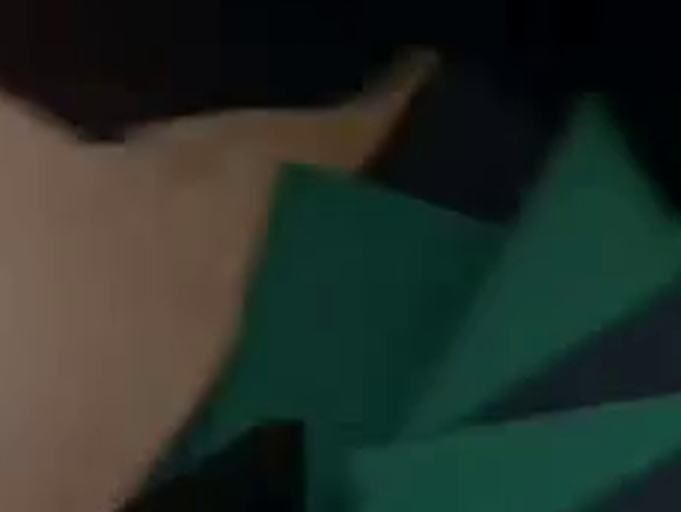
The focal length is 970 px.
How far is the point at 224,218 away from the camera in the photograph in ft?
0.685

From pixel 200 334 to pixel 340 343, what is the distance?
0.030 m

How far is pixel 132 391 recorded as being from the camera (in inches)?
7.99

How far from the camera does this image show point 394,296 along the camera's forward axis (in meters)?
0.201

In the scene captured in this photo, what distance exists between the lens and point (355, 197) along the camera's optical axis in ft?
0.673

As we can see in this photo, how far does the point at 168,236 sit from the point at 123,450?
4.6 centimetres

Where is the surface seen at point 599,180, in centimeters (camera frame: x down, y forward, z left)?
(-1.6, 19.8, -5.4)

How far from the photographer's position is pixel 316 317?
0.660ft

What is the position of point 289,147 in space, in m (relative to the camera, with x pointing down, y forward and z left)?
(-0.023, 0.211, 0.010)

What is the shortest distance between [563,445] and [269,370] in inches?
2.45

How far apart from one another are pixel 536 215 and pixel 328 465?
2.64 inches

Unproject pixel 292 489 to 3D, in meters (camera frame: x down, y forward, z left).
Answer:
(0.021, 0.087, 0.004)

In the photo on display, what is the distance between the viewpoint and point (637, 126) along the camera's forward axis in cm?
16.7

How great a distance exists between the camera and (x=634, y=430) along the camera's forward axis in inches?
7.49

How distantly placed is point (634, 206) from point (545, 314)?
1.15 inches

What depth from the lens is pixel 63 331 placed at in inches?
8.12

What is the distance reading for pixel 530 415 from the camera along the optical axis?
7.58 inches

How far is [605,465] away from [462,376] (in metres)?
0.034
